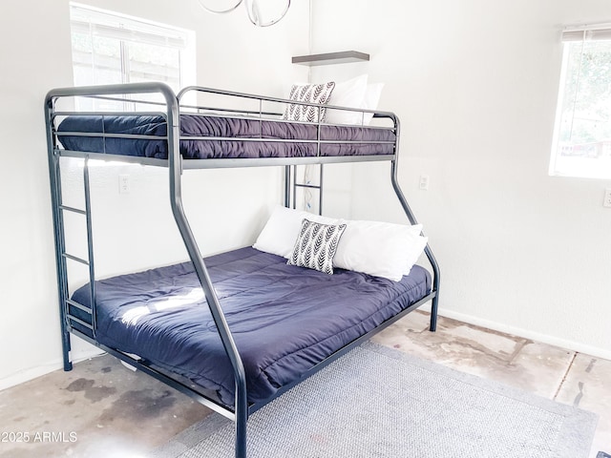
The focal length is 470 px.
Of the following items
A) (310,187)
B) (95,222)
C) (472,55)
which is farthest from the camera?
(310,187)

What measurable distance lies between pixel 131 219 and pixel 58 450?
1267 mm

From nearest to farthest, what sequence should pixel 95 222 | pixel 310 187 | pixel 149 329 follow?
1. pixel 149 329
2. pixel 95 222
3. pixel 310 187

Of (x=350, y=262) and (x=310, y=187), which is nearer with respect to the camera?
(x=350, y=262)

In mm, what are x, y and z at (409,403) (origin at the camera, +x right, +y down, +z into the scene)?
(483, 812, 2201)

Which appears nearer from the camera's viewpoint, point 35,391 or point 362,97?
point 35,391

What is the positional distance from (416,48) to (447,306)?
5.91ft

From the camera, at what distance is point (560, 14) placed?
265 cm

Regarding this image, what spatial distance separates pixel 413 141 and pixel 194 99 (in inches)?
59.6

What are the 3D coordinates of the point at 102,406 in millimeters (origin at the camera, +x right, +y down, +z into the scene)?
(-912, 800, 2123)

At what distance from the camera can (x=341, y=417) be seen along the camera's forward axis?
6.79 feet

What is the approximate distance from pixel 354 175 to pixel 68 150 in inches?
82.3

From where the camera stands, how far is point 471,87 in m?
3.03

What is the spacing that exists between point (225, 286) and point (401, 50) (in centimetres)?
205

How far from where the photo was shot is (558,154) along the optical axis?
2.80 metres

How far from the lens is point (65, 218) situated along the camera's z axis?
239cm

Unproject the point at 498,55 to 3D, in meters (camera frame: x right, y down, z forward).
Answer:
(1.19, -1.06, 2.90)

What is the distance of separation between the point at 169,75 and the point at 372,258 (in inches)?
66.6

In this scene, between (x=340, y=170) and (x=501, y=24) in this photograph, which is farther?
(x=340, y=170)

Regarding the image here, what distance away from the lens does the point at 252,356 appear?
5.67ft

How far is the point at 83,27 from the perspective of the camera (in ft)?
8.10

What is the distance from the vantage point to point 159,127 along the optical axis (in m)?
1.68

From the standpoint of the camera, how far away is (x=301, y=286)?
260 cm
